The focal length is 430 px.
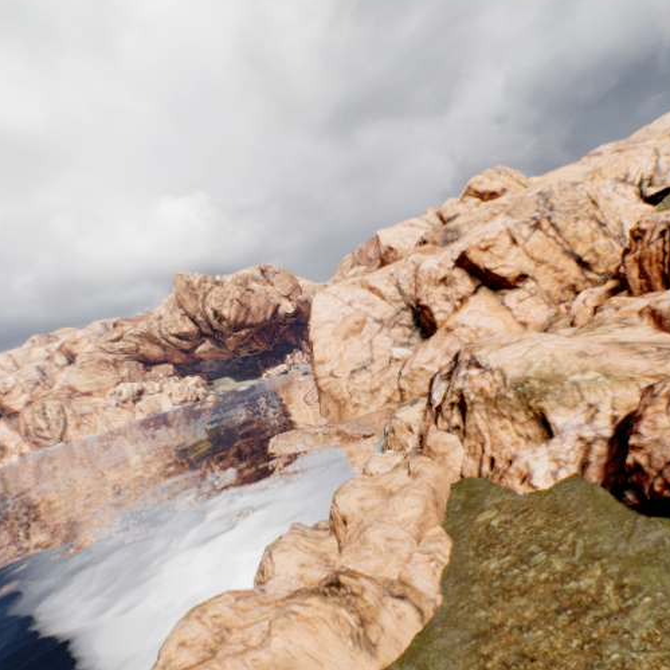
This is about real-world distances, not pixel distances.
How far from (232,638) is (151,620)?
12.4 meters

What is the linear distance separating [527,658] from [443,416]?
16.4m

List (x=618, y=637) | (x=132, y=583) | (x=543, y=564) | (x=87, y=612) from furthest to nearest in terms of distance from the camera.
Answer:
1. (x=132, y=583)
2. (x=87, y=612)
3. (x=543, y=564)
4. (x=618, y=637)

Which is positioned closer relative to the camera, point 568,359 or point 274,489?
point 568,359

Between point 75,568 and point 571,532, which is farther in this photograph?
point 75,568

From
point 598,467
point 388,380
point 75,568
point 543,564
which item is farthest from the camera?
point 388,380

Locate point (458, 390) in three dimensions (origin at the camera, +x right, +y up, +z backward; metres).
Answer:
(7.70, -3.58, -27.06)

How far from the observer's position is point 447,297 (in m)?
62.7

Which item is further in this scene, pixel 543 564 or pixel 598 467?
pixel 598 467

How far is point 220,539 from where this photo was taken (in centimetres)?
3126

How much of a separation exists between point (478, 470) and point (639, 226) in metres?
37.7

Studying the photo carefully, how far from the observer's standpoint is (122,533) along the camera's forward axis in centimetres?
3807

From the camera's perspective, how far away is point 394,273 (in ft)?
236

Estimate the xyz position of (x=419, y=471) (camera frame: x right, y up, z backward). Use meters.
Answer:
(4.96, -8.19, -24.96)

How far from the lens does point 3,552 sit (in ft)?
138

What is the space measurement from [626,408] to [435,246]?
57.7m

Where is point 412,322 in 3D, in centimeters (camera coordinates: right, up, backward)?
(1232, 157, -6965)

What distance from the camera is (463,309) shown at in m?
60.1

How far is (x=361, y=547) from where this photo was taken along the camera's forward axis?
737 inches

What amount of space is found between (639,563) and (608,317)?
983 inches

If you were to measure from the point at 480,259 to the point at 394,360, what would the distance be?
18586mm

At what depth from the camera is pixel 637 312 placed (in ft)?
105

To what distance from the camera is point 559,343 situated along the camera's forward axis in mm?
24841
